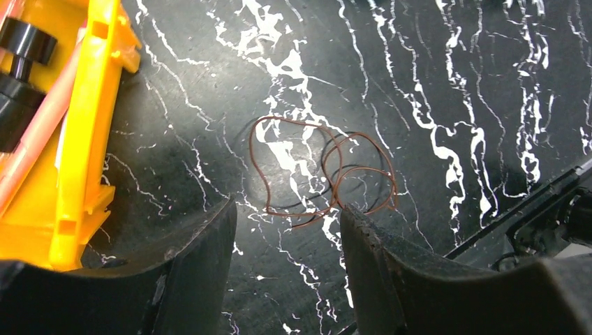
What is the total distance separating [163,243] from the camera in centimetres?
9.0

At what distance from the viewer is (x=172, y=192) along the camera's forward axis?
22.1cm

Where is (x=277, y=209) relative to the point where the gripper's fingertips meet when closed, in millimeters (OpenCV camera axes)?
(-8, 15, 100)

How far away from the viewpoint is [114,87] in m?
0.179

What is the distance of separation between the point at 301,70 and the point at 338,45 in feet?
0.125

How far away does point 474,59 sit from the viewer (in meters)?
0.291

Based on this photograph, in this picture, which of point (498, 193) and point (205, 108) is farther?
point (498, 193)

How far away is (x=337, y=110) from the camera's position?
9.97 inches

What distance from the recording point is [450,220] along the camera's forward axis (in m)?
0.312

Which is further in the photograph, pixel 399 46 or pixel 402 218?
pixel 402 218

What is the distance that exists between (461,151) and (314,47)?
0.184 m

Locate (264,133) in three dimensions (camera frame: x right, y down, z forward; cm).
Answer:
(-2.0, -2.9, 23.6)

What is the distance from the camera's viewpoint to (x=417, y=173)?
28.9cm

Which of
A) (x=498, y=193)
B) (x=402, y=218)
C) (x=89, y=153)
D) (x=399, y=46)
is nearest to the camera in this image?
(x=89, y=153)

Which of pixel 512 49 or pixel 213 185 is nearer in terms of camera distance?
pixel 213 185

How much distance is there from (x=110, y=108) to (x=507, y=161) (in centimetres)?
37.7

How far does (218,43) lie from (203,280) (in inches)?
6.95

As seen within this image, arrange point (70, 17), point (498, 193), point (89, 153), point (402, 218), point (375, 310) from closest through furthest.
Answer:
point (375, 310)
point (89, 153)
point (70, 17)
point (402, 218)
point (498, 193)

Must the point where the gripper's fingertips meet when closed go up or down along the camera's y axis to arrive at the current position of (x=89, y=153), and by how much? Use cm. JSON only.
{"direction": "up", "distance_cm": 2.5}

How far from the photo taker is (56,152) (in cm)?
19.0

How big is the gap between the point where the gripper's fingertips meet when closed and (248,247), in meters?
0.112

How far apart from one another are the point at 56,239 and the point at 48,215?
0.266ft

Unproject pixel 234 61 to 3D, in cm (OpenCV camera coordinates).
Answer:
(-4.1, -8.0, 22.1)

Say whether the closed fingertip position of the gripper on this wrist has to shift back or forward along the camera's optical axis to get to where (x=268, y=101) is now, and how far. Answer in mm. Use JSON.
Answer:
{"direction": "forward", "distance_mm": 84}

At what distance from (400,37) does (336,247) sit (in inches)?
7.63

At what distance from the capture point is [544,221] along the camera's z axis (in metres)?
0.355

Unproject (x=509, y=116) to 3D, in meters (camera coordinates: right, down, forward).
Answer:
(0.233, -0.057, 0.318)
